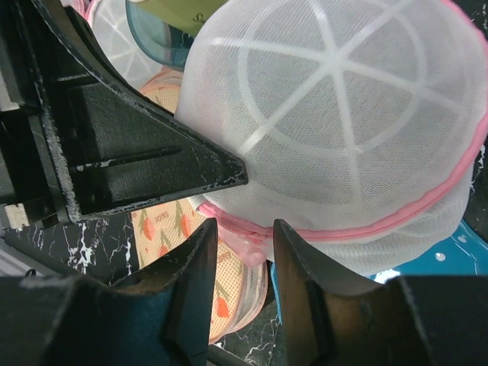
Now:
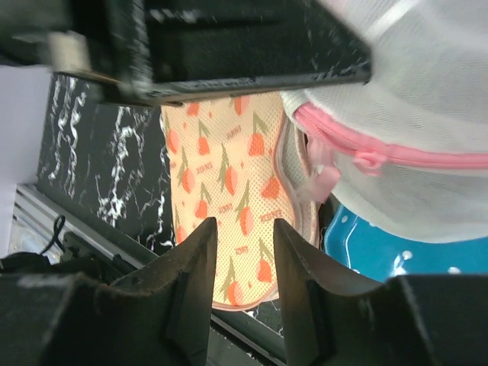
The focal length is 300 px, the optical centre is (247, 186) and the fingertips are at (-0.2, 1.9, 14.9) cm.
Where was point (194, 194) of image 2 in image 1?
[155, 241]
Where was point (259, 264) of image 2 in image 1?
[217, 302]
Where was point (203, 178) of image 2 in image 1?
[161, 226]
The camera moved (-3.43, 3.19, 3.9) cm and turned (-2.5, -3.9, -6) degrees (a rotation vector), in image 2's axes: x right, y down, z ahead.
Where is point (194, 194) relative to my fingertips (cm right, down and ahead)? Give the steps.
Match in image 1: (155, 241)
Lens distortion: small
Without the rotation = (155, 241) rotated by (2.5, 3.9, 6) degrees = (173, 218)
Parallax in y = 218 - 194 = 24 px
Pixels from centre = 218 - 186 = 32 px
Depth = (focal length · move down - pixels from centre · move ahead) / parallax = (300 · 3.19 - 32 · 3.9) / 24 = (957 - 124.8) / 24 = 832.2 / 24 = 34.7 cm
Right of the camera = (x - centre x) · depth / focal length = (194 - 247) · 34.7 / 300 = -6.1 cm
Down from the camera = (y - centre y) · depth / focal length = (194 - 186) · 34.7 / 300 = 0.9 cm
From the fingertips = (right, down, depth) - fingertips = (-6.1, 0.9, 34.7) - (-0.2, 1.9, 14.9) = (-5.9, -1.0, 19.8) cm
Between the fingers? no
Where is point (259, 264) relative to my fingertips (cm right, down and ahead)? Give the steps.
Match in image 1: (217, 302)
Lens distortion: small
Without the rotation = (217, 302) rotated by (2.5, 3.9, 6) degrees = (227, 284)
Parallax in x = 227 - 259 = -32 px
Pixels from centre = 227 - 247 = -20 px
Depth = (focal length · move right - pixels from centre · move ahead) / parallax = (300 · (-3.43) - (-20) · 3.9) / (-32) = (-1029 - (-78)) / (-32) = -951 / (-32) = 29.7 cm
Right of the camera = (x - centre x) · depth / focal length = (259 - 247) · 29.7 / 300 = 1.2 cm
Down from the camera = (y - centre y) · depth / focal length = (264 - 186) · 29.7 / 300 = 7.7 cm
From the fingertips = (right, down, depth) - fingertips = (1.2, 7.7, 29.7) - (-0.2, 1.9, 14.9) = (1.4, 5.8, 14.8) cm
Between the fingers? no
